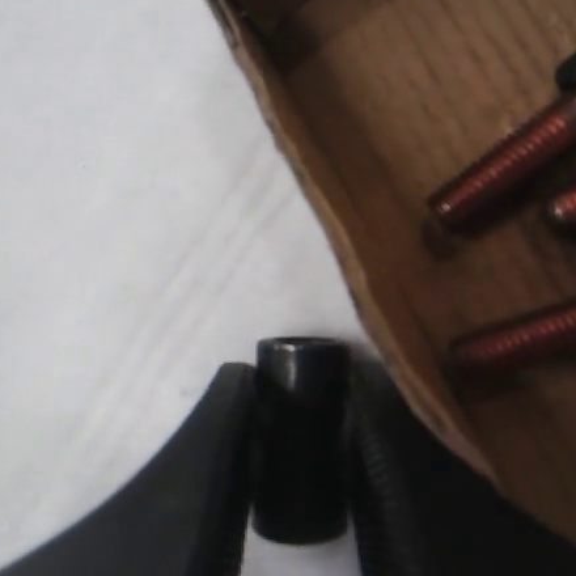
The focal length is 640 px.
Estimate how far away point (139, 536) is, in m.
0.065
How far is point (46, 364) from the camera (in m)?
0.140
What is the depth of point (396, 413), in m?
0.096
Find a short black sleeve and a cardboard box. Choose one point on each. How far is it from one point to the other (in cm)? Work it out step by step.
Short black sleeve: pixel (300, 439), depth ≈ 10.6 cm
Cardboard box: pixel (410, 105), depth ≈ 12.5 cm
Difference in the image plane ≈ 6.3 cm
Depth difference = 12.5 - 10.6 = 1.9 cm
Total distance = sqrt(difference in the image plane^2 + depth difference^2) = sqrt(6.3^2 + 1.9^2) = 6.6 cm
